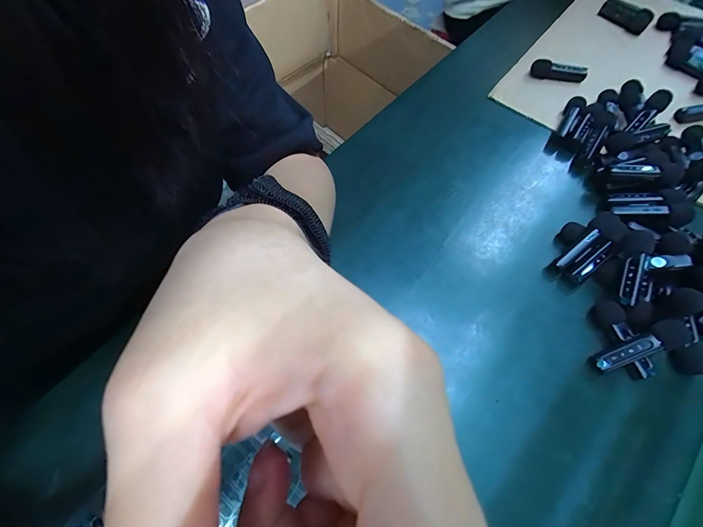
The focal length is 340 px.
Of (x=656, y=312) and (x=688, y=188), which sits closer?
(x=656, y=312)

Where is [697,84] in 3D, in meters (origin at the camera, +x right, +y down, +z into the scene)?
(0.430, -0.223, 0.421)

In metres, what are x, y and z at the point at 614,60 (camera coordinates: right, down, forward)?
(0.414, -0.321, 0.534)

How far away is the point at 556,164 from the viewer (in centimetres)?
38.2

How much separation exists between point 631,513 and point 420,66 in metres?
0.701

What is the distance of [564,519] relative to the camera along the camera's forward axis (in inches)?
9.35

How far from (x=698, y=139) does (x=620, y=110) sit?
0.078 meters

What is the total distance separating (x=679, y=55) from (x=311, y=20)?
2.217ft

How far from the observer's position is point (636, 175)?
1.087ft

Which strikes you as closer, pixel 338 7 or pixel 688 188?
pixel 688 188

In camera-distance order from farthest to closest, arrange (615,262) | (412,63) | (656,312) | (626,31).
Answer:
(412,63)
(626,31)
(615,262)
(656,312)

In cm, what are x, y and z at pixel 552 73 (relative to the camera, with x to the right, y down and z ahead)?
(25.1, -23.9, 42.3)

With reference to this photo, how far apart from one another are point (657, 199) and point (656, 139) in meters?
0.078

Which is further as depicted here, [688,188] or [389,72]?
[389,72]

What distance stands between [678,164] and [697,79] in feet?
0.626

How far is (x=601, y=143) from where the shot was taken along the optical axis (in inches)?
14.54

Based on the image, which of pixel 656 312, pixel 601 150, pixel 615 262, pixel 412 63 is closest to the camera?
pixel 656 312

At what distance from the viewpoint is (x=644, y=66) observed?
19.52 inches

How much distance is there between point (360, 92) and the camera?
2.706ft

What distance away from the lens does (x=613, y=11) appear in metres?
0.472

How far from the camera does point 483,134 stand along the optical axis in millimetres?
415

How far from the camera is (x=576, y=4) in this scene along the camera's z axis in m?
0.554

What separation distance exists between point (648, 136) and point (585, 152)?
57 millimetres
